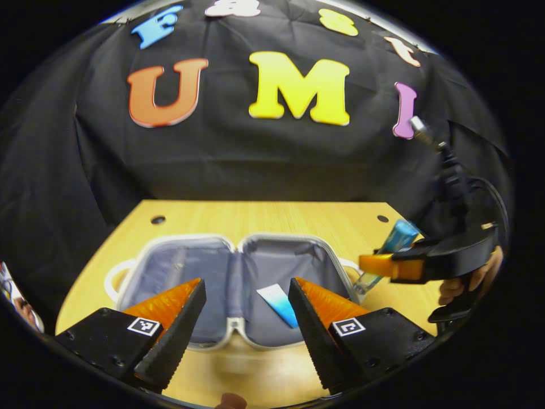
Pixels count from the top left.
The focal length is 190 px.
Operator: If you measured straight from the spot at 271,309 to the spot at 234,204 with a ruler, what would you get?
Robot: ~440 mm.
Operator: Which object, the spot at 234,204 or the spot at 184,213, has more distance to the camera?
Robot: The spot at 234,204.
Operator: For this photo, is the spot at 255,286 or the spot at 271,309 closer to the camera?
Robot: The spot at 271,309.
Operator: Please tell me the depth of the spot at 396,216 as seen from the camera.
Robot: ~650 mm.
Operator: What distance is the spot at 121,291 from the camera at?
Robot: ~187 mm.
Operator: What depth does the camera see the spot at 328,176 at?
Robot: ~621 mm.
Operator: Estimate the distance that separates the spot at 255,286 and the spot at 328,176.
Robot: ~484 mm.
